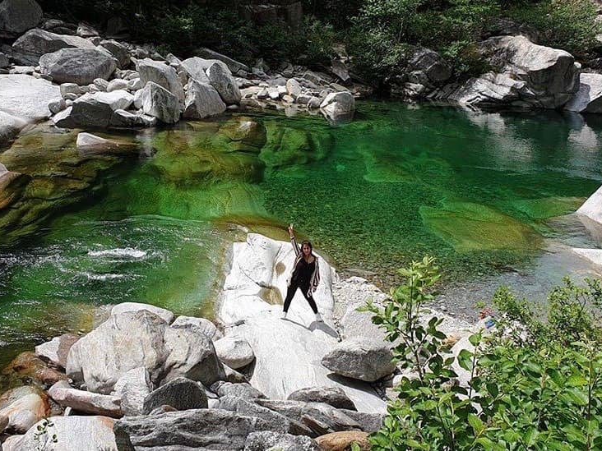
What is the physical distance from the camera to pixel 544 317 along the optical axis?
10382 millimetres

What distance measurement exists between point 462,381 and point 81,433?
18.3 ft

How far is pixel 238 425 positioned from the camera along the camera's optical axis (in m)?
5.34

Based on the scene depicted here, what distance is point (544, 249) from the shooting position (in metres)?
14.1

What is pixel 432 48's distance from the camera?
38202 millimetres

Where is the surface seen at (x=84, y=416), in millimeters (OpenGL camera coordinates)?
(-2655, -2348, -6224)

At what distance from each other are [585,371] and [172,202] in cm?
1397

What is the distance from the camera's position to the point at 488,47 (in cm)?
3790

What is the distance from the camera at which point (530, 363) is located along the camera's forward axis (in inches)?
119

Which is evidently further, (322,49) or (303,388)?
(322,49)

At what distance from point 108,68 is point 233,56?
11.1 m

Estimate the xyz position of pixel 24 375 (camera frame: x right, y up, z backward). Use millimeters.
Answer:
(-4350, -2366, -7990)

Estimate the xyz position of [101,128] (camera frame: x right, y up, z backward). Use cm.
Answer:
(-864, 420, -2200)

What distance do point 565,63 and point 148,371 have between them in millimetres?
36486

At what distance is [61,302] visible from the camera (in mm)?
10102

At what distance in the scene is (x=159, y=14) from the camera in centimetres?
3417

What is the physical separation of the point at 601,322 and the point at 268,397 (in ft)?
22.7

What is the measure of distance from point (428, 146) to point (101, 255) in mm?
17715

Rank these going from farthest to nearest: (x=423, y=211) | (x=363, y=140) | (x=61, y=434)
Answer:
1. (x=363, y=140)
2. (x=423, y=211)
3. (x=61, y=434)

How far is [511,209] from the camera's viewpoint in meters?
17.2

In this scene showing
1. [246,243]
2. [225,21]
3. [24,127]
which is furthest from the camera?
[225,21]

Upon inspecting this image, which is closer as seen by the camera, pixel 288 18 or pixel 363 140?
pixel 363 140

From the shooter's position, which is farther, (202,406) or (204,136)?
(204,136)
